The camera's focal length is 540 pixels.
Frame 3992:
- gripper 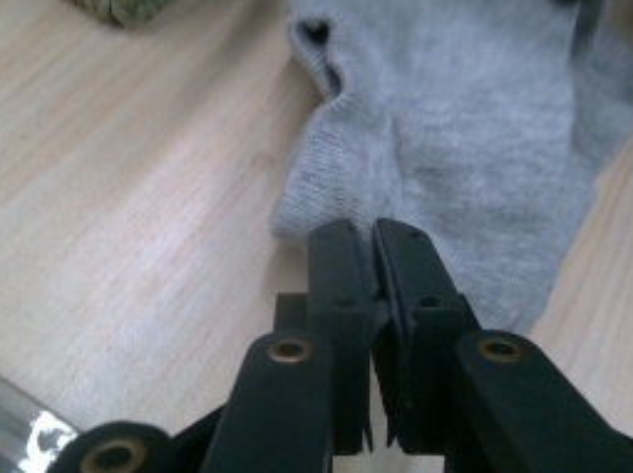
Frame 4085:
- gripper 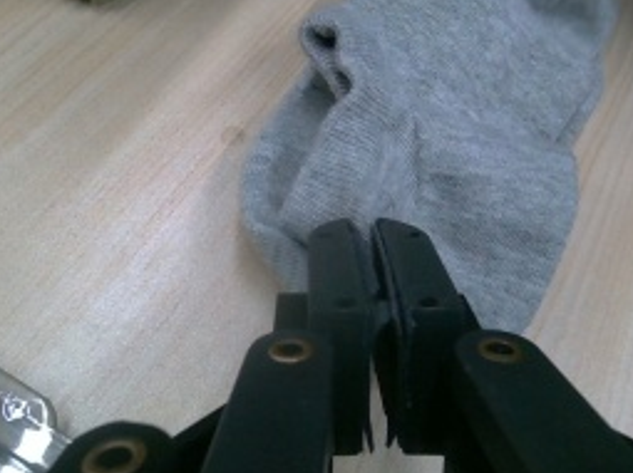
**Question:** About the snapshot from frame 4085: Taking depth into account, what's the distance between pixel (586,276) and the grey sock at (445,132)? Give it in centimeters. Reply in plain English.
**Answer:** roughly 5.9 centimeters

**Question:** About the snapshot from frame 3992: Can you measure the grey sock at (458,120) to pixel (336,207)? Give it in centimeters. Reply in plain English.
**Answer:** Just about 5.2 centimeters.

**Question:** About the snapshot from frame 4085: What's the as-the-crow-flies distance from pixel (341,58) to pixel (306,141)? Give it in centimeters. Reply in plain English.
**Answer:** Close to 2.0 centimeters.

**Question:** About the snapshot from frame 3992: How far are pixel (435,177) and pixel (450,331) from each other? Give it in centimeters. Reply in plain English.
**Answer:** Straight line: 6.6 centimeters.

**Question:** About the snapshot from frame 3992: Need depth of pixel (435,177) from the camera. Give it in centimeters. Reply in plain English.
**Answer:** Roughly 12.4 centimeters from the viewpoint.

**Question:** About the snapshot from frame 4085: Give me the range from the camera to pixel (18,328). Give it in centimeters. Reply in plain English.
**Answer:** It's roughly 10.5 centimeters from the lens.

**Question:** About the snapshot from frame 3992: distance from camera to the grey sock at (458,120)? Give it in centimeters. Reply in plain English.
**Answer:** I'd say 13.6 centimeters.

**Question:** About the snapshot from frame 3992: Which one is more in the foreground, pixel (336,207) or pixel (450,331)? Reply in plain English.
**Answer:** Pixel (450,331) is nearer.

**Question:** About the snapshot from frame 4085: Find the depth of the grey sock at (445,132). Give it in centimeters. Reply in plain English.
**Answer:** Its depth is about 12.7 centimeters.

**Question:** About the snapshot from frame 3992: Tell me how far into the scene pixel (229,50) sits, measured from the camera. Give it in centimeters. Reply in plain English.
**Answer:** About 15.1 centimeters from the camera.

